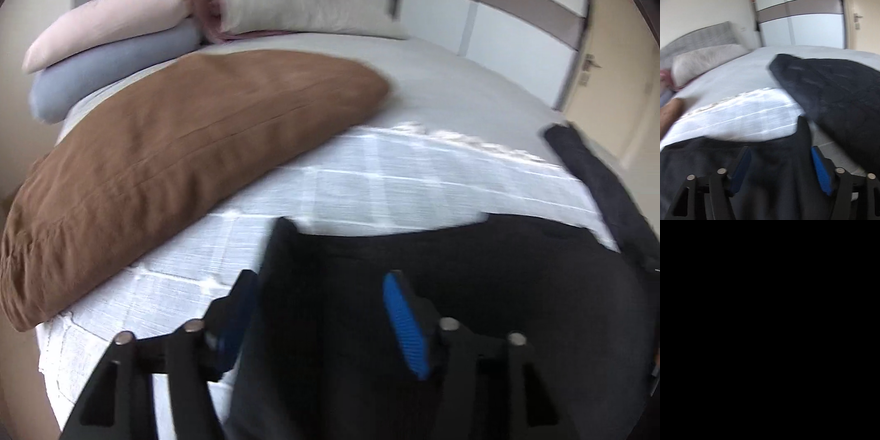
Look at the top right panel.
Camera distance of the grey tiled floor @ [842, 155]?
14.9 cm
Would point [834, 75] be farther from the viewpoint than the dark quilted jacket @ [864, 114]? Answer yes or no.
Yes
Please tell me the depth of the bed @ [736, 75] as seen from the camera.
58.9 cm
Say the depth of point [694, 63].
86.6 cm
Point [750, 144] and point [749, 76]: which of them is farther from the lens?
Point [749, 76]
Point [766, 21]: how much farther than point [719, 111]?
126.6 cm
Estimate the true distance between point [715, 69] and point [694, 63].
24.5 cm
